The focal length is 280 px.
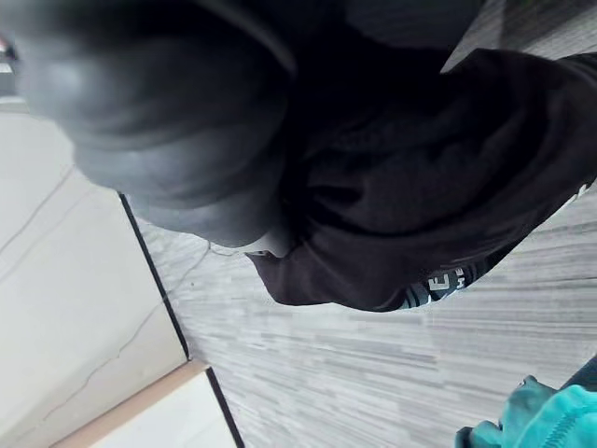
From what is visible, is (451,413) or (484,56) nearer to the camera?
(484,56)

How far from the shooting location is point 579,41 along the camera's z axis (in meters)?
0.43

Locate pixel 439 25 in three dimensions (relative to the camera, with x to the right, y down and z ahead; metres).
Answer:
(0.044, -0.062, 0.083)

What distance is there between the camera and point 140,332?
7.589 feet

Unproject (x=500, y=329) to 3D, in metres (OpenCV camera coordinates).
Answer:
(0.486, 0.220, 0.650)

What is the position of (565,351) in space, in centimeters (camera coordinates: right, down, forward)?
(56.3, 24.0, 56.6)

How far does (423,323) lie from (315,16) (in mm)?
875

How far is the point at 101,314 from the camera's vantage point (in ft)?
7.02

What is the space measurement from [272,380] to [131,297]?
143.8cm

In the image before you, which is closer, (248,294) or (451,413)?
(451,413)

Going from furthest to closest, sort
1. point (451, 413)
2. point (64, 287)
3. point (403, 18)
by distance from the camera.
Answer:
point (64, 287), point (451, 413), point (403, 18)

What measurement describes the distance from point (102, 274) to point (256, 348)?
56.32 inches

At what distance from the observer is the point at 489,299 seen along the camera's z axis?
0.65 meters

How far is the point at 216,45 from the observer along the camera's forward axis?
46 mm

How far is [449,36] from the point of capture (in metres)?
0.09

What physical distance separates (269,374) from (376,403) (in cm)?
75.6

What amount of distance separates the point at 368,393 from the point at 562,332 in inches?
26.24

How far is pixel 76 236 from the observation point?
2.11 meters

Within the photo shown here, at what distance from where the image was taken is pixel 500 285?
622mm

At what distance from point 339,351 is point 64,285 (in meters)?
2.02

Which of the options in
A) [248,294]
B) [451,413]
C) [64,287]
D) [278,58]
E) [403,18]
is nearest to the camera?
[278,58]

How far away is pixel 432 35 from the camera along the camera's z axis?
84mm

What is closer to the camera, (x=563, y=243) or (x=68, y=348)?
(x=563, y=243)
